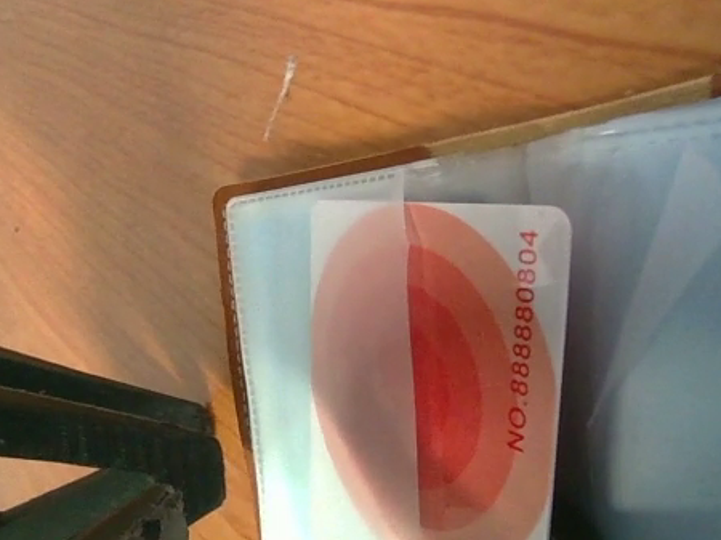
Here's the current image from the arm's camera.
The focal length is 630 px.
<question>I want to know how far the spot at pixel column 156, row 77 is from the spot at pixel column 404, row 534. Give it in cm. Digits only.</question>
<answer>13.5</answer>
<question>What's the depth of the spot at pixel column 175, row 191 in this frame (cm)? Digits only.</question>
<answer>16.8</answer>
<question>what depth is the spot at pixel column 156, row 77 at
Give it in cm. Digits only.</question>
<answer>17.1</answer>
